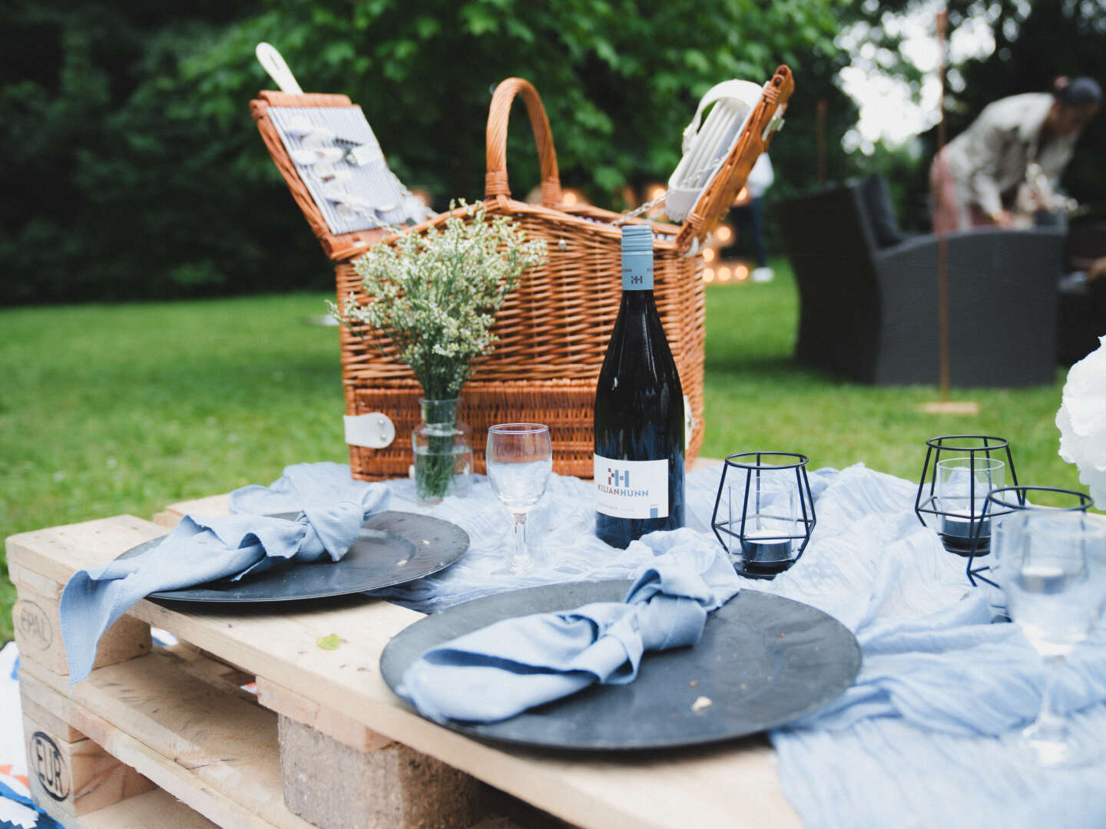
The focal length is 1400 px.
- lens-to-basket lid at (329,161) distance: 1.64m
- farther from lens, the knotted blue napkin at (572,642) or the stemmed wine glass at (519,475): the stemmed wine glass
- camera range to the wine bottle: 1.32m
